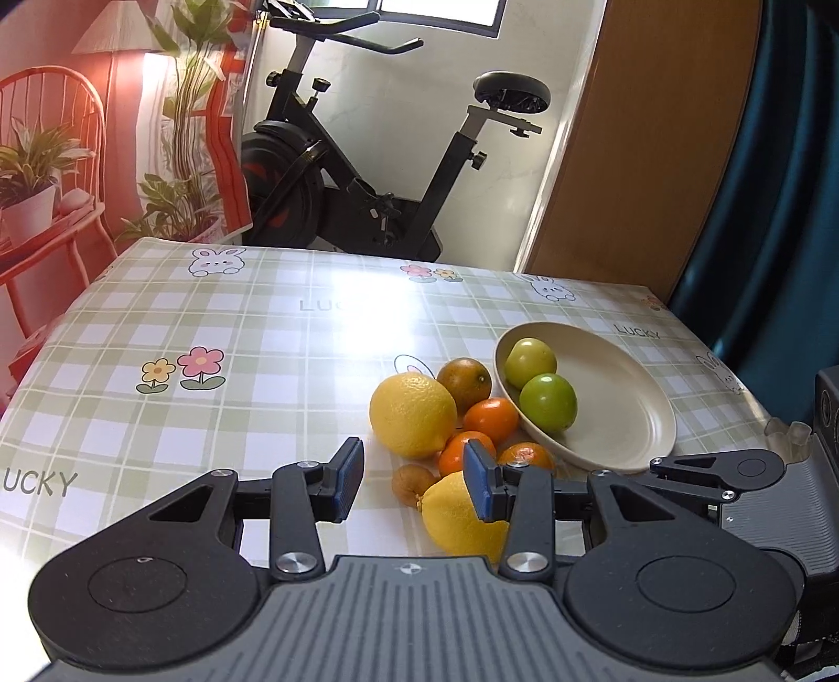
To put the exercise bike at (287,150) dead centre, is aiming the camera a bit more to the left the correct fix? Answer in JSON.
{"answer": "yes"}
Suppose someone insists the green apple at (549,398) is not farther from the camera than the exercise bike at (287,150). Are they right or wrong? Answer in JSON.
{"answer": "right"}
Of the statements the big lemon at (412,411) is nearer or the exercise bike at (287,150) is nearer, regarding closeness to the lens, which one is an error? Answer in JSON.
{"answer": "the exercise bike is nearer"}
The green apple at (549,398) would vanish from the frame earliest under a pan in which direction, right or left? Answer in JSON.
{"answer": "left"}
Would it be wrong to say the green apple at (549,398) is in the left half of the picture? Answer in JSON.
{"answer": "yes"}
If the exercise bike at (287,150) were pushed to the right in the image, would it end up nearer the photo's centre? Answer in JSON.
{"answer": "yes"}
